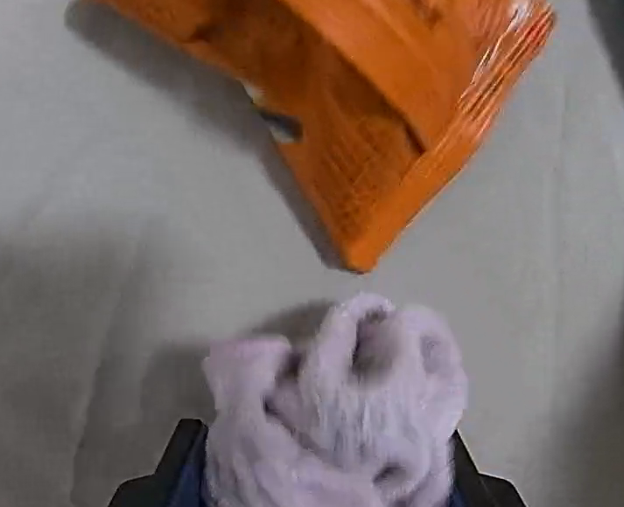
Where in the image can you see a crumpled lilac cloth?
(344, 370)

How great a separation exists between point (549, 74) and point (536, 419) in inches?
3.54

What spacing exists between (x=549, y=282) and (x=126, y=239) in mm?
100

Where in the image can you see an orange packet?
(335, 64)

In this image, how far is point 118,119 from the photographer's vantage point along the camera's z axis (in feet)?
0.33

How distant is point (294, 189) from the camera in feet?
0.36

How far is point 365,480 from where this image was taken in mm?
84

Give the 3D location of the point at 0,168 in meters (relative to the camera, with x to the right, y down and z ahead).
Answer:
(-0.063, -0.018, 0.096)

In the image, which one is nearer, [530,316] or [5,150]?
[5,150]

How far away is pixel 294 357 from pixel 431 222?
0.152 feet

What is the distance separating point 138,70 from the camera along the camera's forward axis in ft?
0.34

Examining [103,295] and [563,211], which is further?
[563,211]

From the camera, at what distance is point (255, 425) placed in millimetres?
87

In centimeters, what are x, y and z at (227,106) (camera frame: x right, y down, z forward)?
(-1.7, -3.0, 10.7)

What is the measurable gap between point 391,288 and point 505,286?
0.098 ft

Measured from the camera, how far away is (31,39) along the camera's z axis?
3.78 inches

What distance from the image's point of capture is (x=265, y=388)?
0.297ft

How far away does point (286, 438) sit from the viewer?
3.36 inches
